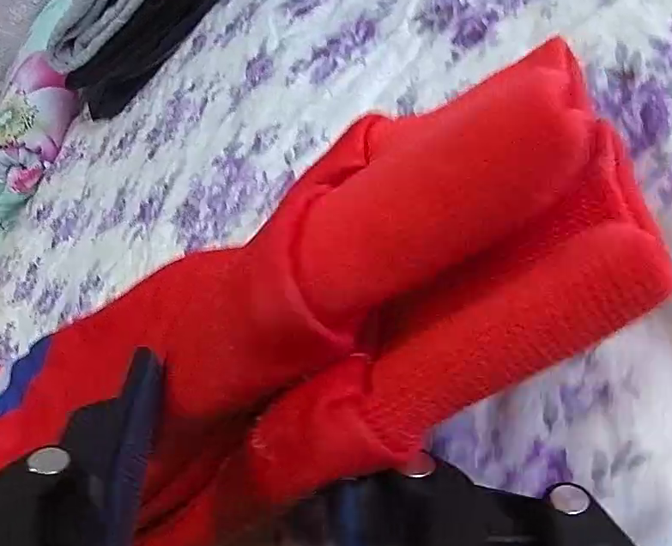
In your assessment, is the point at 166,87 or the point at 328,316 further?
the point at 166,87

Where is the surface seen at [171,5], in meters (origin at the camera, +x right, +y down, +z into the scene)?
(-0.154, -0.262, 0.453)

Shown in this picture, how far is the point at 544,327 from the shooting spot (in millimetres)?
70

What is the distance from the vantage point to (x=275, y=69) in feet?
0.92

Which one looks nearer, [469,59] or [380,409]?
[380,409]

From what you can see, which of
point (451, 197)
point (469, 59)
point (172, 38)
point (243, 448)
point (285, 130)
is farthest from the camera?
point (172, 38)

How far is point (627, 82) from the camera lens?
122mm

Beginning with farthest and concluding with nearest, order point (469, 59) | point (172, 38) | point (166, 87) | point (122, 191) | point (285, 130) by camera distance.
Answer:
point (172, 38) → point (166, 87) → point (122, 191) → point (285, 130) → point (469, 59)

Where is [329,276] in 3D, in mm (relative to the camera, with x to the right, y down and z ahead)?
(-1, 1, 79)

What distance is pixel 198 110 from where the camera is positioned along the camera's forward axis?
0.34 metres

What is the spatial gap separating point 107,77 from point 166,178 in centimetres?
25.6

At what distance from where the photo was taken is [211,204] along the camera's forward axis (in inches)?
10.11

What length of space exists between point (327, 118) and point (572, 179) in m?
0.17

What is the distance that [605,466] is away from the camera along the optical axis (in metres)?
0.09

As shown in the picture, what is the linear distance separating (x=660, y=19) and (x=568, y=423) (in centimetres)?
11.1

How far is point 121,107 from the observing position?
525 millimetres

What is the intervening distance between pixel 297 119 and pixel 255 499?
0.18m

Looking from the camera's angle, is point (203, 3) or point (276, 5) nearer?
point (276, 5)

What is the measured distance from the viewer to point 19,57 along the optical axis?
708mm

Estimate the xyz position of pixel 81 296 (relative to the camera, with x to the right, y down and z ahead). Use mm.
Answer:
(-179, 19, 345)

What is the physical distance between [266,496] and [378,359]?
0.04m

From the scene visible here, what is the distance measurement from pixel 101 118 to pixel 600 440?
57.1 cm

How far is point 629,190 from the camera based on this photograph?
0.233ft
